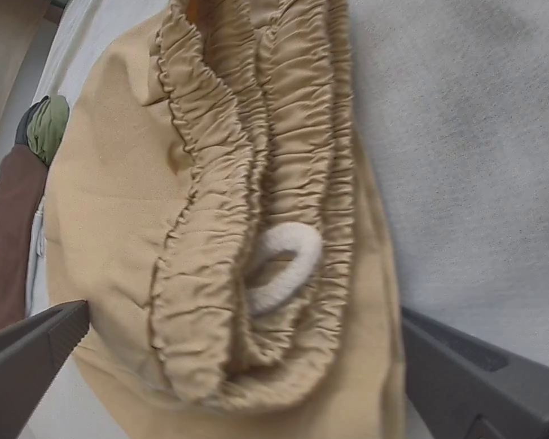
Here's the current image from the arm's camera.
Where along the depth axis is the spot at x=193, y=44, counting from the camera in cm? Leave out the unit.
Answer:
8.3
Distance of the spot at x=313, y=316 from the lens in cm? Leave out the unit.
Answer:
8.0
Is the spot at x=231, y=102 more in the foreground than the spot at x=62, y=48? Return a boolean.
Answer:
True
What's the camera depth reading for the spot at x=460, y=199 in cm? Leave out the unit.
Answer:
7.5
Kindly provide the distance between the spot at x=62, y=48 and the spot at x=449, y=155. Answer in cm. Leave out the unit.
Answer:
90.6
What depth does the camera see the spot at x=449, y=155 at in cm? Leave out the unit.
Answer:
7.7
At what distance from the camera does the spot at x=47, y=56 appear in cm? Leave out the unit.
Answer:
81.8
